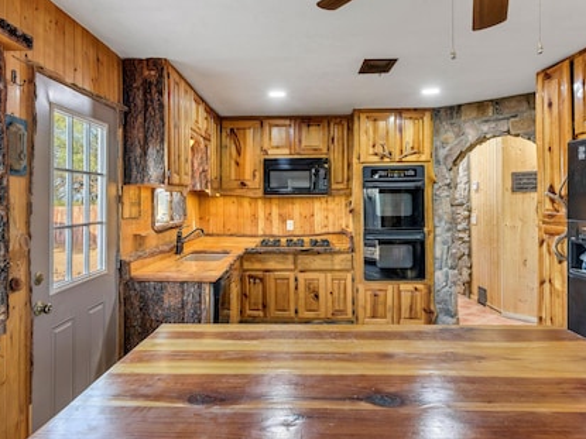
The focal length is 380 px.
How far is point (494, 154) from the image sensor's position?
4946 millimetres

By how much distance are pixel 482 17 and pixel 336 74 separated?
155 cm

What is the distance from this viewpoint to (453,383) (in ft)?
3.36

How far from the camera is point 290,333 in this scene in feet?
4.45

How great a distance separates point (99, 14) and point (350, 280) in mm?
3322

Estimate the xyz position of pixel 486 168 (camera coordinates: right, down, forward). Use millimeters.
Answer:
(2487, -684, 5170)

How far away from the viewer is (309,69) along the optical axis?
110 inches

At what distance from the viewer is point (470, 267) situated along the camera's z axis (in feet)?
18.3

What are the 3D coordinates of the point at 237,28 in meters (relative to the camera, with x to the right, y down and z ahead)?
(-0.32, -1.08, 2.07)

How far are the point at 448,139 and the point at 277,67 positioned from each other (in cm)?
223

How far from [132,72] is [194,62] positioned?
17.2 inches

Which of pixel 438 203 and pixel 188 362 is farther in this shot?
pixel 438 203

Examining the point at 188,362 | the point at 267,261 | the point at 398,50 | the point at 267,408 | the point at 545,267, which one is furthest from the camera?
the point at 267,261

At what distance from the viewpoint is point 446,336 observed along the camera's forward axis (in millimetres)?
1372

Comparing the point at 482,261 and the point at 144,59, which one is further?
the point at 482,261

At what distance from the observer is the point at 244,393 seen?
3.06ft

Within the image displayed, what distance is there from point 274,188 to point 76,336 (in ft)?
8.61

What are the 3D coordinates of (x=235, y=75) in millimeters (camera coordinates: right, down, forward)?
(-466, -1137, 2899)

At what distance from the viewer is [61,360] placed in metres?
1.92

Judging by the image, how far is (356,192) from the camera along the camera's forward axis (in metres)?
4.15

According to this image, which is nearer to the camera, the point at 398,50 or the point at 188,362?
the point at 188,362

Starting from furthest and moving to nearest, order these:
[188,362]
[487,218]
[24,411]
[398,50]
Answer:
[487,218], [398,50], [24,411], [188,362]

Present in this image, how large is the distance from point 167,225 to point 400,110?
2.67 metres
